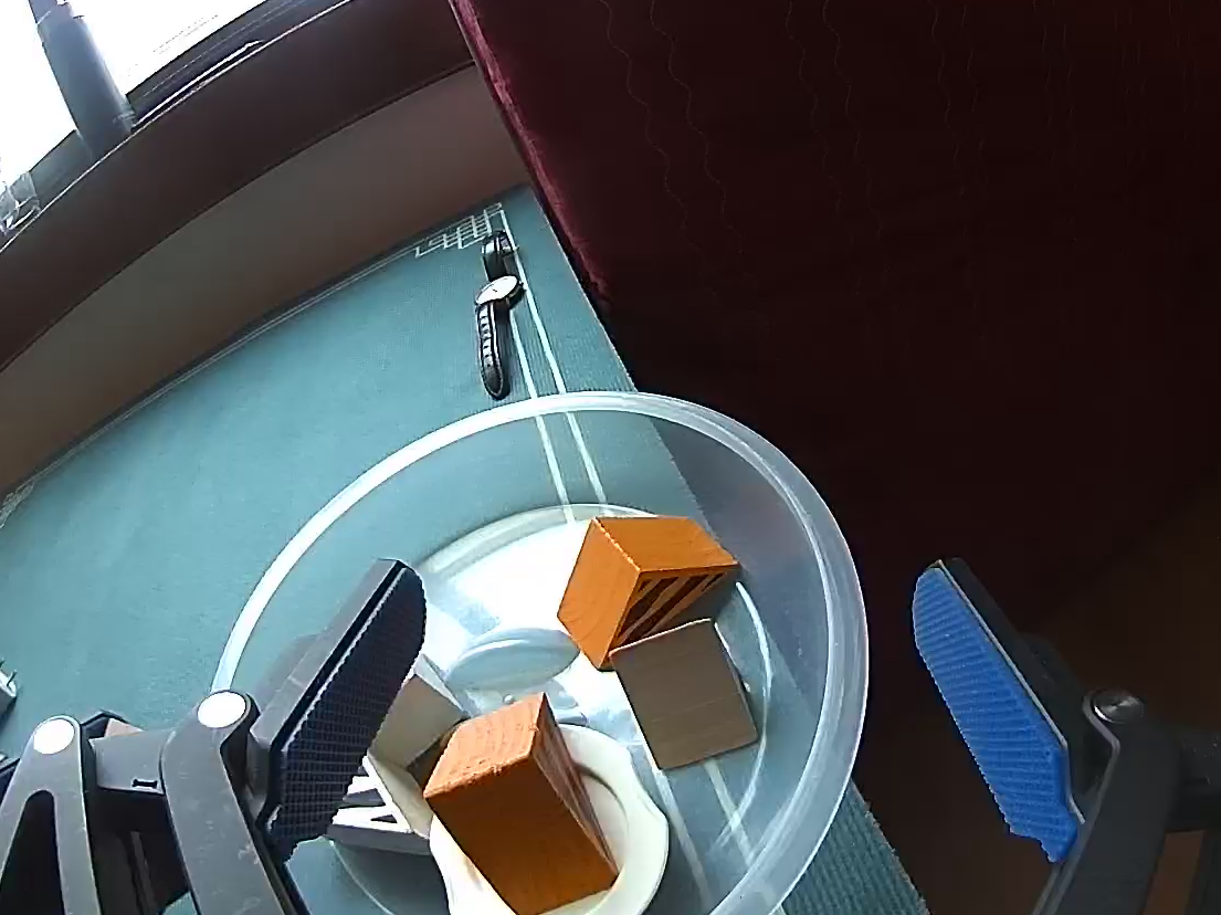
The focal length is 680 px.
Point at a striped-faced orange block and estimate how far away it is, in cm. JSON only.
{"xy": [608, 586], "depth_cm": 20.0}
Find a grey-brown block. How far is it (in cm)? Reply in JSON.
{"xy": [688, 694], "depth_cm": 17.0}
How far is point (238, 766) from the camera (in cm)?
6.0
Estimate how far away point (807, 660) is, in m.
0.170
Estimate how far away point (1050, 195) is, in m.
0.476
